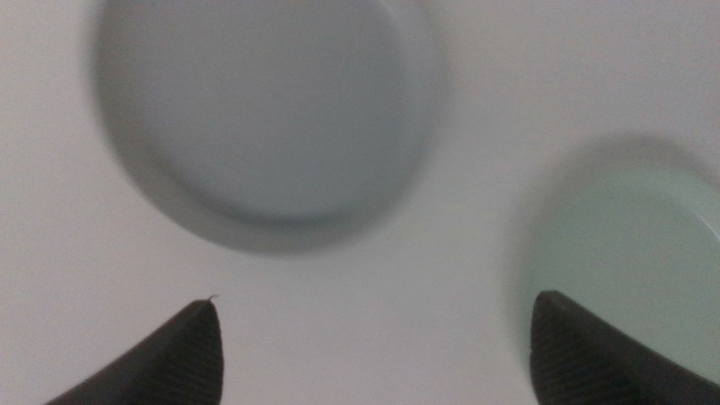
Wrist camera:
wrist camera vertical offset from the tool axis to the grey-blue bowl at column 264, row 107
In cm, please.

Up 1.5 cm.

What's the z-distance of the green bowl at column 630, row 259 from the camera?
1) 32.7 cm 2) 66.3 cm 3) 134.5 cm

1)

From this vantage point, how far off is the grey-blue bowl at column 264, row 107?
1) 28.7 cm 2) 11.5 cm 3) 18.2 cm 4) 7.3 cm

1)

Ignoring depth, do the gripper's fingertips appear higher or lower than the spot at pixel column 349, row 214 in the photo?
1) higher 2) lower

2)

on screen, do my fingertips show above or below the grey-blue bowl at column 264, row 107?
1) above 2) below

2)

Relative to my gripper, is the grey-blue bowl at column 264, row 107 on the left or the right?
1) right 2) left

2)

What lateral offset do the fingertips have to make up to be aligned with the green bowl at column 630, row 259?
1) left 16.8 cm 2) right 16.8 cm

2)

